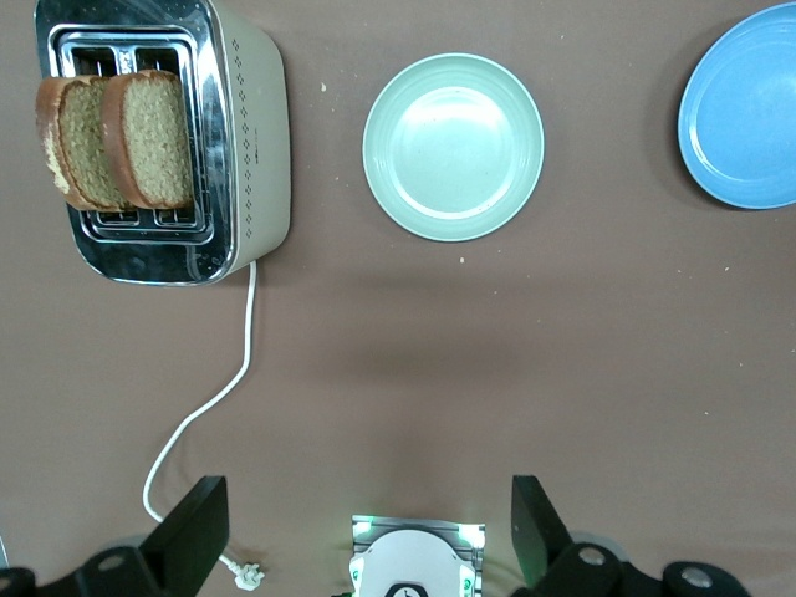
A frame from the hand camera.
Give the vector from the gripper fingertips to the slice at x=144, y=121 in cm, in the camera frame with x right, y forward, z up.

[-18.8, 20.4, 20.3]

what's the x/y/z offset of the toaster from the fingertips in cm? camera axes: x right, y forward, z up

[-13.1, 21.8, 25.6]

